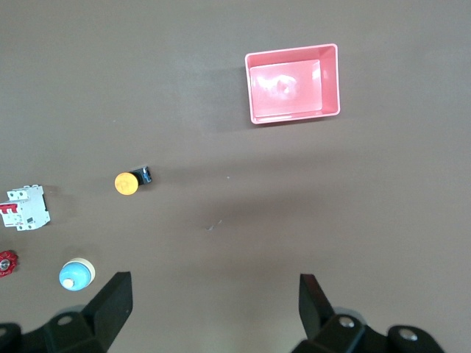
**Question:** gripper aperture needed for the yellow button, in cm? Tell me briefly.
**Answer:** The yellow button measures 3.8 centimetres across.

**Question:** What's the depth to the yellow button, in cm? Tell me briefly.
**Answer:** The depth of the yellow button is 47.7 centimetres.

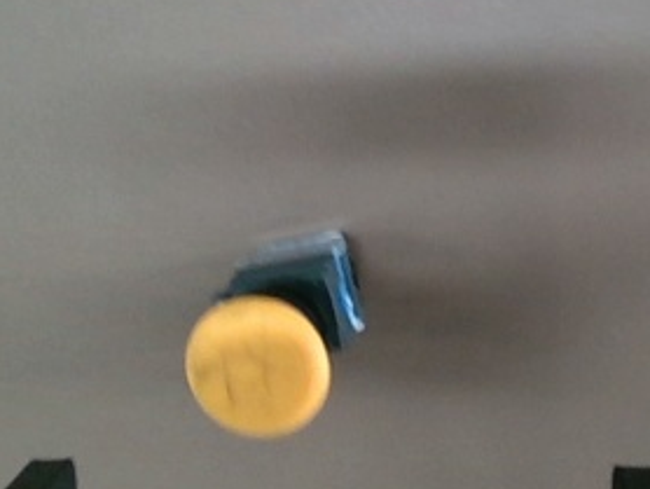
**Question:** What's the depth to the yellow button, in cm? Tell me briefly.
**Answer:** The depth of the yellow button is 23.9 centimetres.

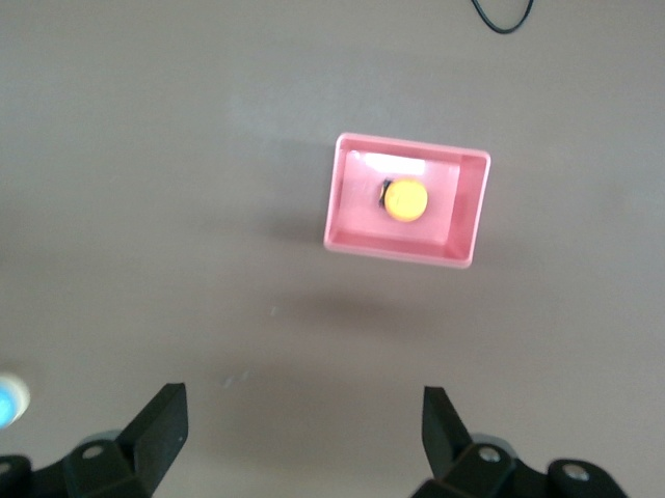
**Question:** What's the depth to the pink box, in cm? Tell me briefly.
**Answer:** The depth of the pink box is 45.6 centimetres.

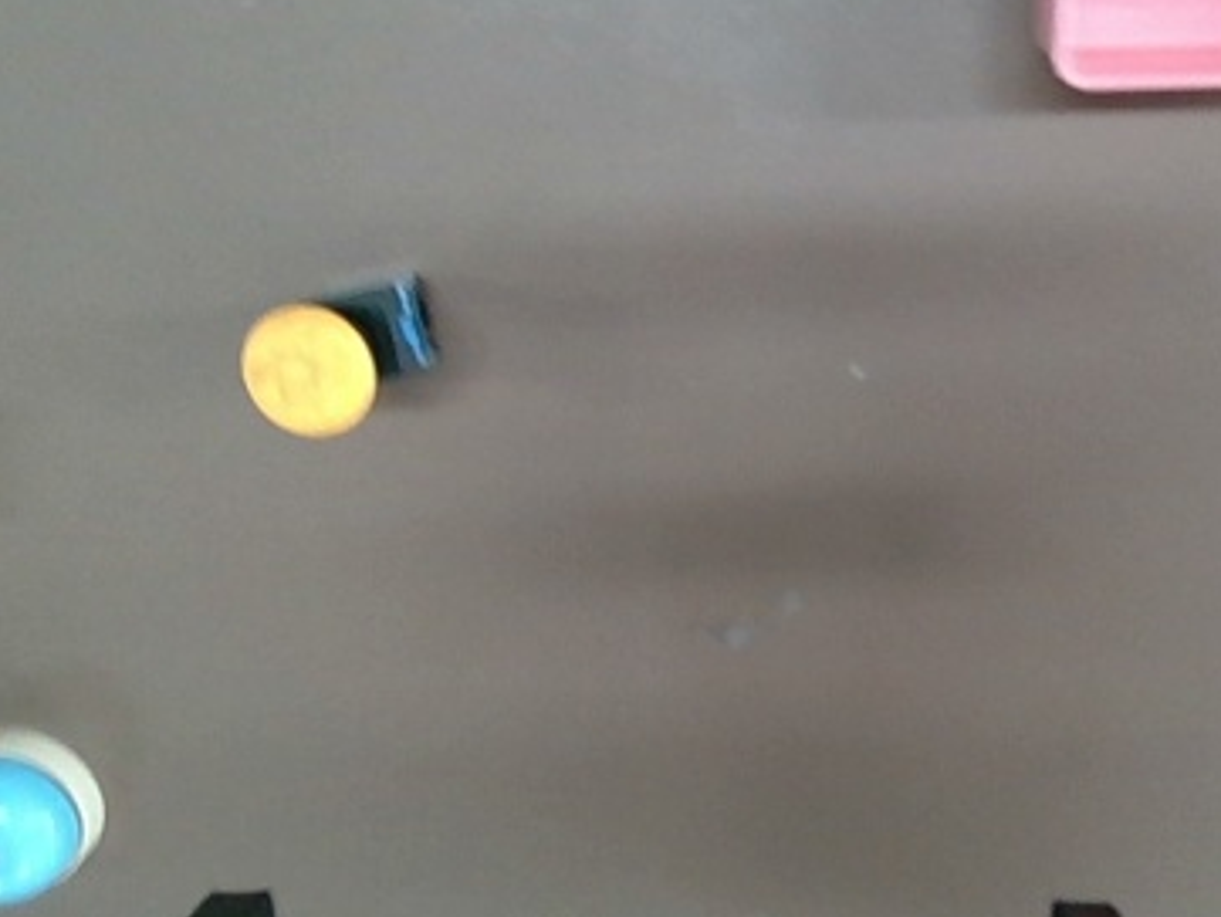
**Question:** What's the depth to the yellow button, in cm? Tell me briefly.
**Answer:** The depth of the yellow button is 38.6 centimetres.

